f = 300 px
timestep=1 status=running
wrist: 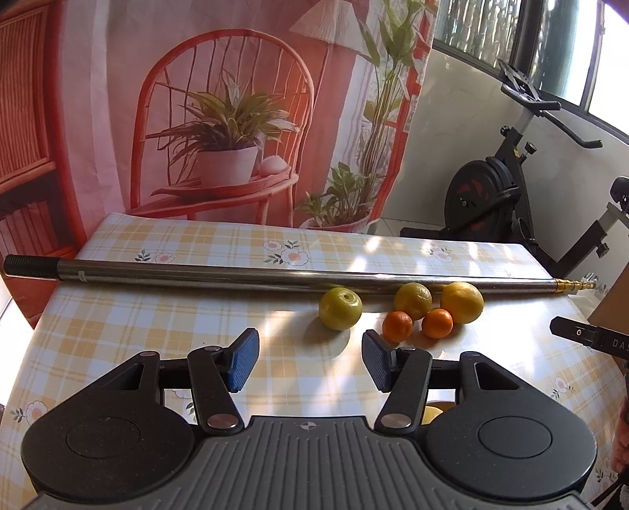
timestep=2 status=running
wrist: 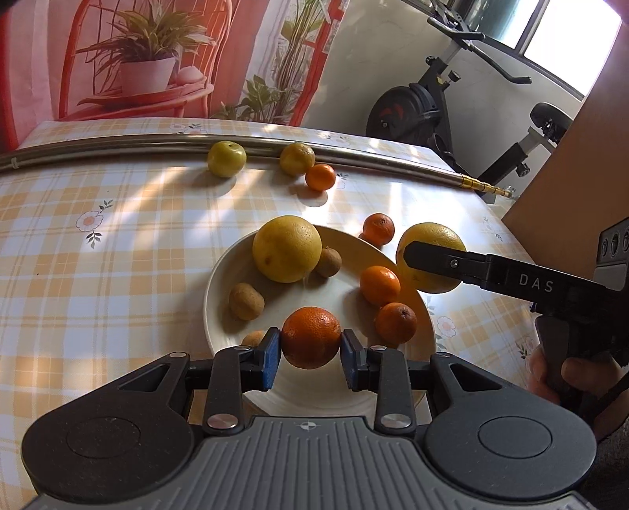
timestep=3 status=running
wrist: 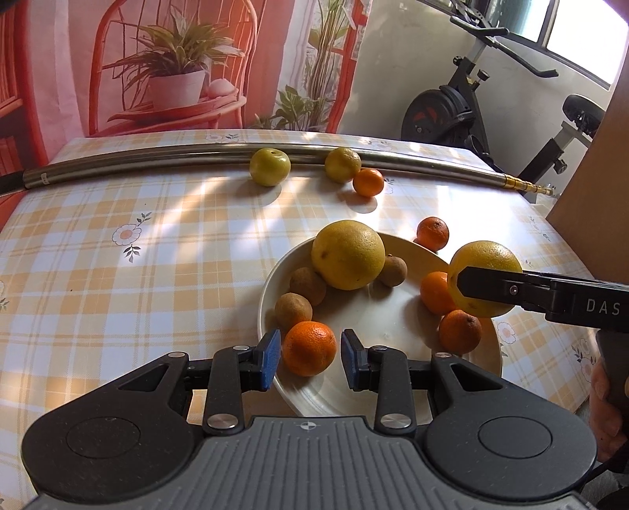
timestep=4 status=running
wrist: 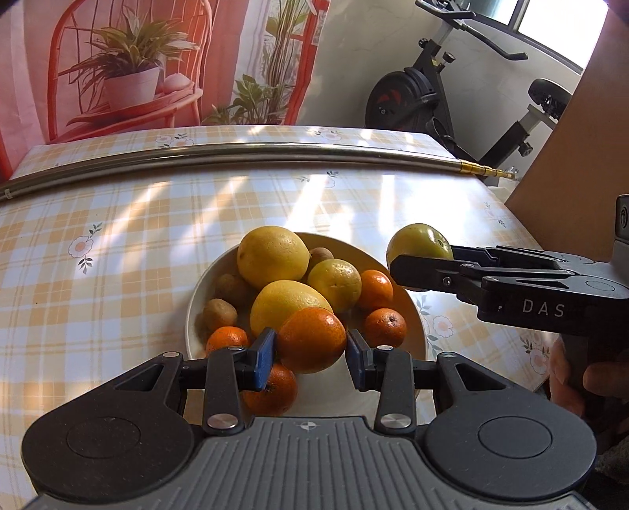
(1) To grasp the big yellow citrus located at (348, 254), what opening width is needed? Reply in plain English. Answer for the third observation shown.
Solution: It's about 2.1 in across.
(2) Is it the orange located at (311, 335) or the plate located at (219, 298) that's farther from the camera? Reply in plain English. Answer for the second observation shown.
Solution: Probably the plate.
